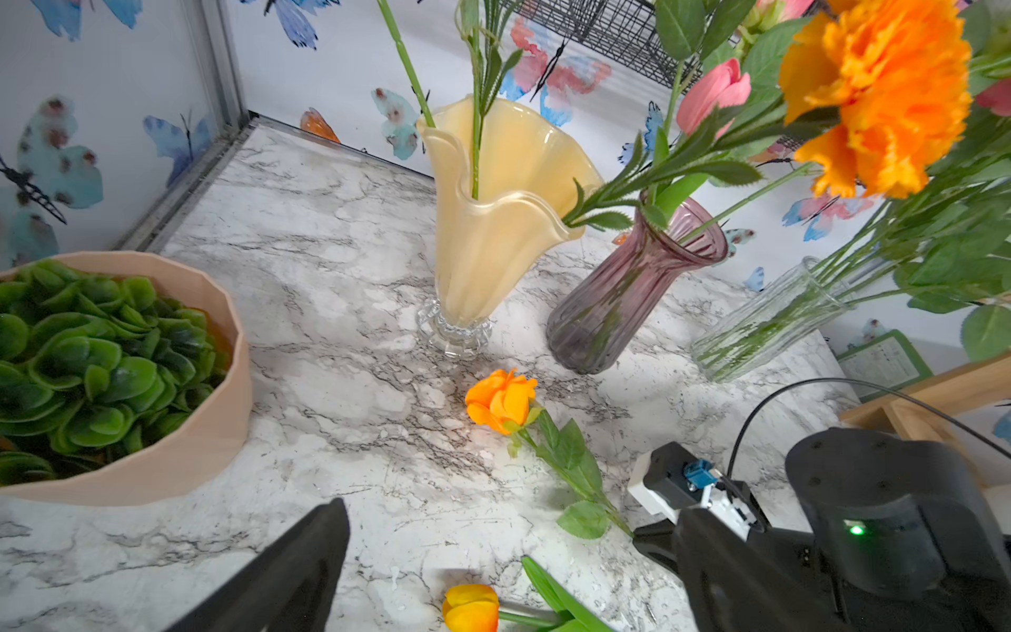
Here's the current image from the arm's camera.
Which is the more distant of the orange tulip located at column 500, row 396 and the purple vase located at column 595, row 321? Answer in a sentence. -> In this photo, of the orange tulip located at column 500, row 396 and the purple vase located at column 595, row 321, the more distant one is the purple vase.
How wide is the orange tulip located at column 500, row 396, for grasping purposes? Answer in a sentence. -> The physical width of the orange tulip located at column 500, row 396 comes out to 5.8 cm.
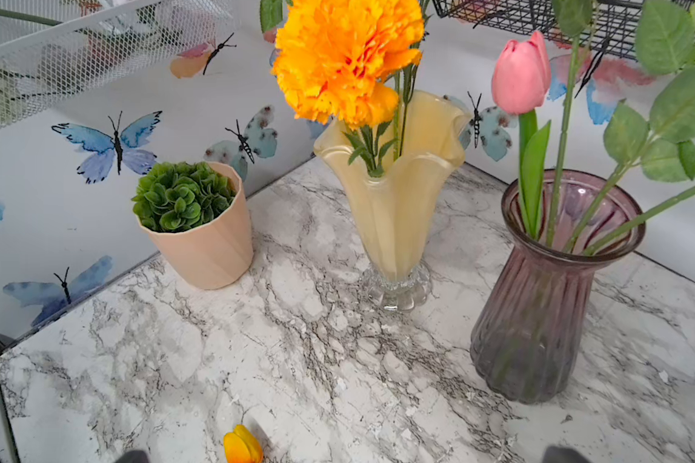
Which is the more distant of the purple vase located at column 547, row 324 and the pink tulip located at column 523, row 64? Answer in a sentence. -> In this photo, of the purple vase located at column 547, row 324 and the pink tulip located at column 523, row 64, the more distant one is the purple vase.
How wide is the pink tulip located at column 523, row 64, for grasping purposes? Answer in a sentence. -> The physical width of the pink tulip located at column 523, row 64 comes out to 3.4 cm.
